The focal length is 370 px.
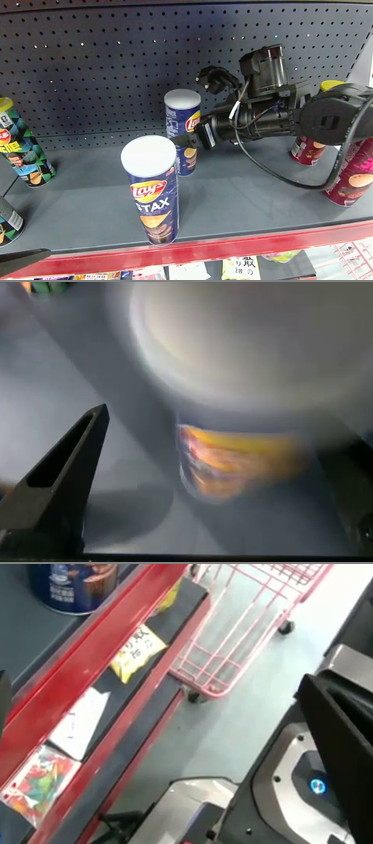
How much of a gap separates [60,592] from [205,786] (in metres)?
0.868

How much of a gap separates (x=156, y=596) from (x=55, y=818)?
0.436 m

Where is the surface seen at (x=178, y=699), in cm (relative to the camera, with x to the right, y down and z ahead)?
(-3.4, -1.3, 127.0)

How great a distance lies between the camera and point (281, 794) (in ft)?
1.313

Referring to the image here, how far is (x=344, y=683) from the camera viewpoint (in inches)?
18.61

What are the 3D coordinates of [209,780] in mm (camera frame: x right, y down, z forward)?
(60, 215, 1063)

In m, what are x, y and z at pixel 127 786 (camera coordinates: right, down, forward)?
(-0.192, 0.268, 1.195)

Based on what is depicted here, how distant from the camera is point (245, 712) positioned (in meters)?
1.469

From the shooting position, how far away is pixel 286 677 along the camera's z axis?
1603mm

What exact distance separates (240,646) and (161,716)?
521mm

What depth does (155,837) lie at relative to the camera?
940 mm

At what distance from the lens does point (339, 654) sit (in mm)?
486

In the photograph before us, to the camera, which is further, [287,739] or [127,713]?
[127,713]

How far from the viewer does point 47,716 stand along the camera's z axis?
249mm

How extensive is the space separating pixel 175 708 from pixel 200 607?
54.1cm

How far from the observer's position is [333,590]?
1.914 m

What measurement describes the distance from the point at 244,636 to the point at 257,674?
0.540 feet

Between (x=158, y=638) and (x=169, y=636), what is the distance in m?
0.028

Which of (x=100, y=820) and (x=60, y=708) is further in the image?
(x=100, y=820)

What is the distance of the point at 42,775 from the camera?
0.584 m

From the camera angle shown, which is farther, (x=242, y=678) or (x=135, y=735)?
(x=242, y=678)

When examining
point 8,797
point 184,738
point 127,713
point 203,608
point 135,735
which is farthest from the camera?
point 184,738

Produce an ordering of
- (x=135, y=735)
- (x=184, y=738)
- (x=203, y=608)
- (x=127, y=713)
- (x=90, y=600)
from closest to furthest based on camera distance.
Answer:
(x=90, y=600)
(x=127, y=713)
(x=203, y=608)
(x=135, y=735)
(x=184, y=738)
